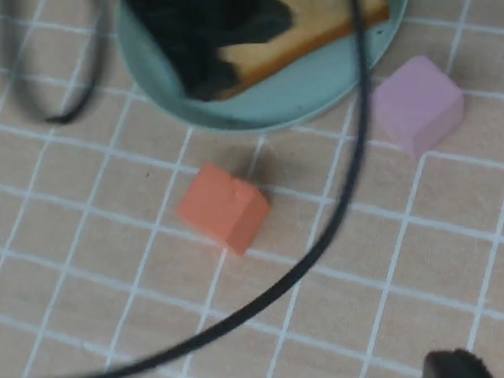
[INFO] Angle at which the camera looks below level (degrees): 64 degrees
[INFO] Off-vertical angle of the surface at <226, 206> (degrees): 86 degrees
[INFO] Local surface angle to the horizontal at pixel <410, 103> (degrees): 1 degree
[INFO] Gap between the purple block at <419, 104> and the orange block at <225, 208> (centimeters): 7 cm
